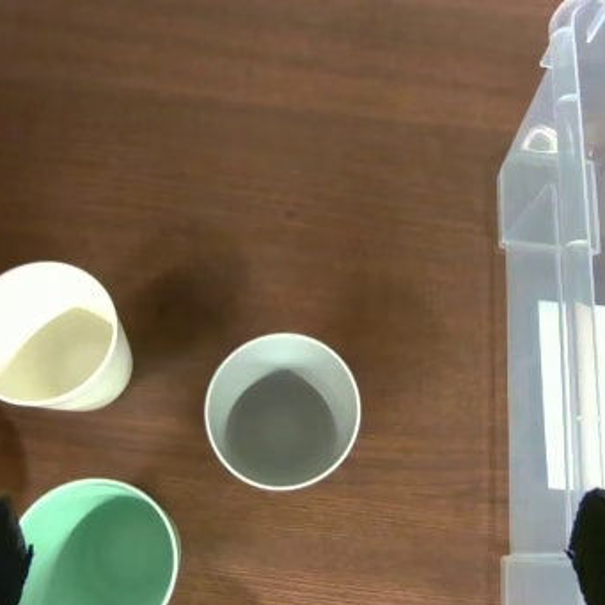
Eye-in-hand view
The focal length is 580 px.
Relative to the TCP, is the green cup at <100, 531> off to the right?
a: No b: Yes

a

